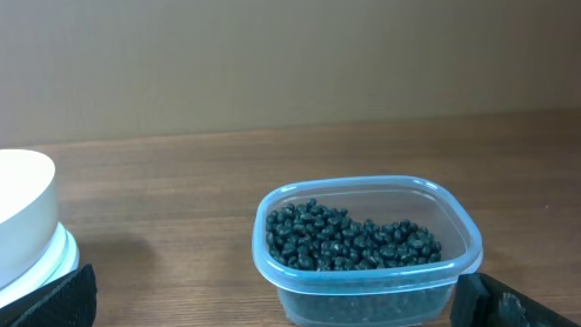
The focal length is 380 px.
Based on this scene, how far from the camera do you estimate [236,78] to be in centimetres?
59.1

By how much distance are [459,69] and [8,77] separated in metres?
0.706

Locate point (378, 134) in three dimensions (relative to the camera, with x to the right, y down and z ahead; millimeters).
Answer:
(134, -44, 587)

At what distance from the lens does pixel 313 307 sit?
269mm

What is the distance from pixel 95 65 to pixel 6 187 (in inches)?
10.63

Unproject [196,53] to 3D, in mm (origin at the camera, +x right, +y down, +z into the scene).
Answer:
(-142, -167, 570)

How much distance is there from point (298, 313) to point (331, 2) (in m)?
0.436

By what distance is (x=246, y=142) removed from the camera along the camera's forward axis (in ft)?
1.919

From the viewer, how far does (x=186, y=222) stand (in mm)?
419

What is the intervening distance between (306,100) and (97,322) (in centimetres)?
42.6

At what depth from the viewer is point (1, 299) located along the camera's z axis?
0.935ft

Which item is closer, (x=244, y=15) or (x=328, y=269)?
(x=328, y=269)

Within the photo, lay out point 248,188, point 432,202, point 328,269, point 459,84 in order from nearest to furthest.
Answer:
point 328,269, point 432,202, point 248,188, point 459,84

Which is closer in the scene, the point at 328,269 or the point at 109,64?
the point at 328,269

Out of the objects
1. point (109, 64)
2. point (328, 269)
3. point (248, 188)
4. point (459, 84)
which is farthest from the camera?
point (459, 84)

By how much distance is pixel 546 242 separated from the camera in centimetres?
36.5

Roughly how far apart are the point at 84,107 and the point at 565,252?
65.6cm

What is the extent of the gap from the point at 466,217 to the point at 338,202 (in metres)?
0.104

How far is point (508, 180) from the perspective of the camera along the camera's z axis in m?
0.462

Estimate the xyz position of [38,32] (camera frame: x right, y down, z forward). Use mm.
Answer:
(-372, -194, 542)

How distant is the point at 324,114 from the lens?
628 mm

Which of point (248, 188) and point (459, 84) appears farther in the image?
point (459, 84)

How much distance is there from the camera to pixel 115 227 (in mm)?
416
